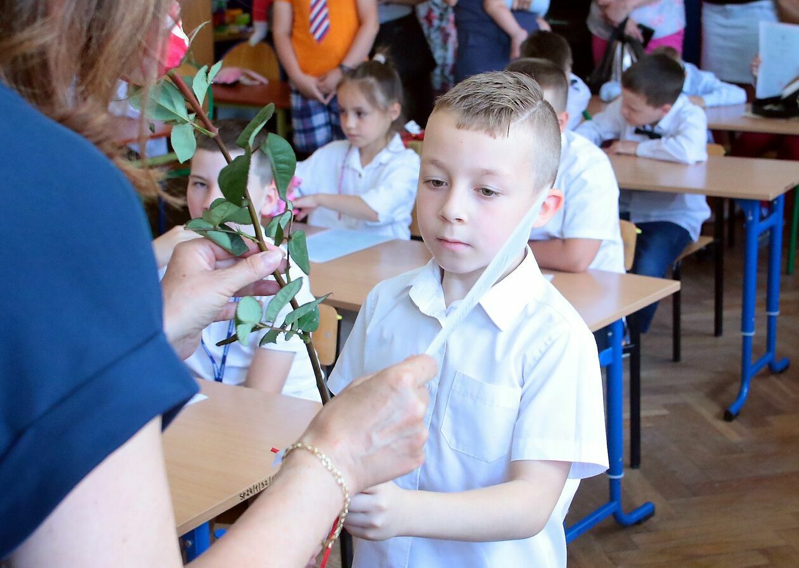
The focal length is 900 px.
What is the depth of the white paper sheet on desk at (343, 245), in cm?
290.4
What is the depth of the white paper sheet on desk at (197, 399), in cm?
172.9
